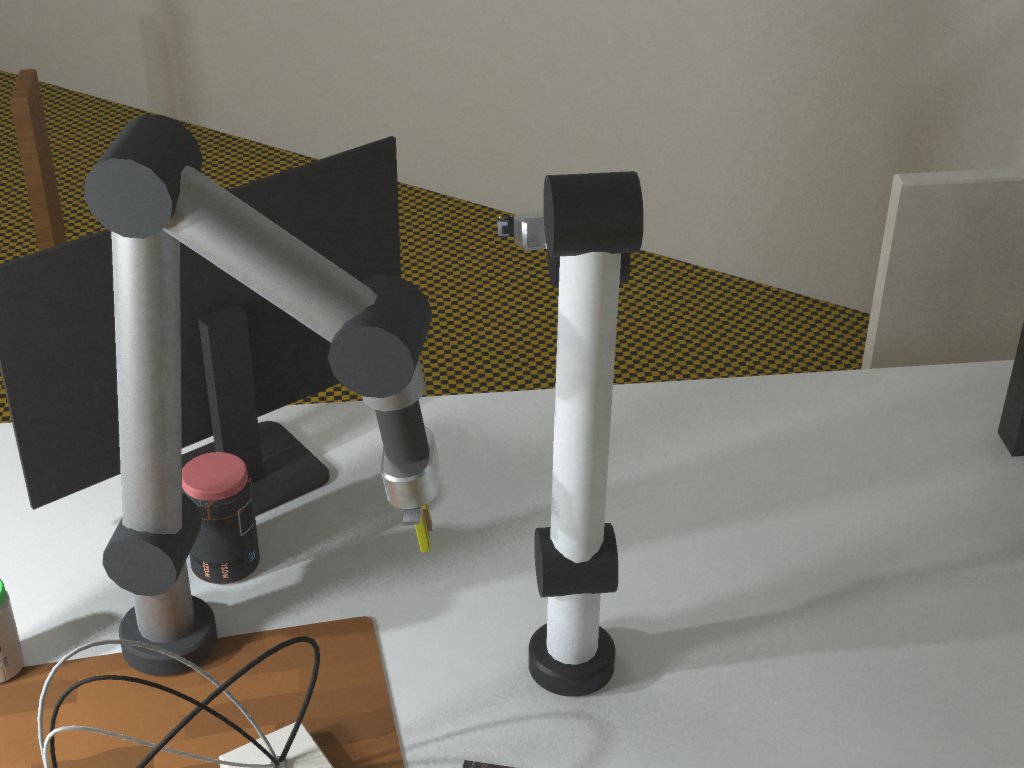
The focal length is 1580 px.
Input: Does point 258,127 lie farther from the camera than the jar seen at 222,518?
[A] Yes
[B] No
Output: [A]
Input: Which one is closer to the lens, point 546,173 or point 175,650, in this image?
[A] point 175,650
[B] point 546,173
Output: [A]
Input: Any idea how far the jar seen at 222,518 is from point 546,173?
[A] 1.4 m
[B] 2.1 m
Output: [B]
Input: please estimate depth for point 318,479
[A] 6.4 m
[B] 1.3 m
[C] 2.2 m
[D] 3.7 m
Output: [C]
